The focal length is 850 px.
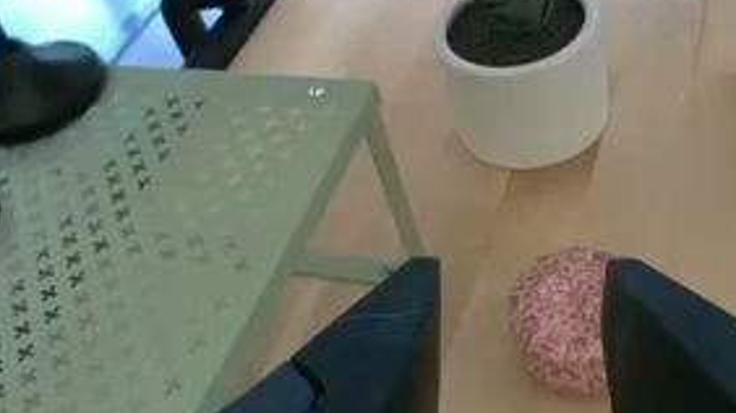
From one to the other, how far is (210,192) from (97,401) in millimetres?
91

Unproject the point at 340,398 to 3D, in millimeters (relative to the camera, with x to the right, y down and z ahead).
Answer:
(-2, 15, 70)

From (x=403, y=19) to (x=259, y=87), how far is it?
0.894 feet

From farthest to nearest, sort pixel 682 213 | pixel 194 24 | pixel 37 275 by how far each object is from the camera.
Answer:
pixel 194 24 > pixel 682 213 > pixel 37 275

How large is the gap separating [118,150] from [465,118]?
0.200 m

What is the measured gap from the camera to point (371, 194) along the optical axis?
51.4 cm

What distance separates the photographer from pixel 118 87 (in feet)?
1.332

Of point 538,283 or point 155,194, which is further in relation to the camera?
point 538,283

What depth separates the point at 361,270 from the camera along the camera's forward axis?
1.560ft

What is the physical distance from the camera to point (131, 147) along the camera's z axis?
372 millimetres

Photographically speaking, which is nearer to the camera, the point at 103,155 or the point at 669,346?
the point at 669,346

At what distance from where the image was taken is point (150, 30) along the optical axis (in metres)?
2.405

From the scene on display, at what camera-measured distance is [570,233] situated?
45.4 centimetres

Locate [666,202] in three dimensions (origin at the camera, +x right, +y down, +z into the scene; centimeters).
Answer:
(16.3, -0.2, 44.9)

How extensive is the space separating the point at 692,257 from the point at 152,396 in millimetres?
275

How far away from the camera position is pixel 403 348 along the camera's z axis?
0.079 m

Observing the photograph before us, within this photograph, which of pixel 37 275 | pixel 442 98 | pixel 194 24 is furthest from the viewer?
pixel 194 24

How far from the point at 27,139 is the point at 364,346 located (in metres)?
0.350

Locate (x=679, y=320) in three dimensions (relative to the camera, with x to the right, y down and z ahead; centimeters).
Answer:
(3.2, 1.2, 8.4)

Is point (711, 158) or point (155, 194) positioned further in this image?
point (711, 158)

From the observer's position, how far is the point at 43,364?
303mm

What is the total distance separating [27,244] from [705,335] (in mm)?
314

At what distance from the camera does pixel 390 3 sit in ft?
2.126
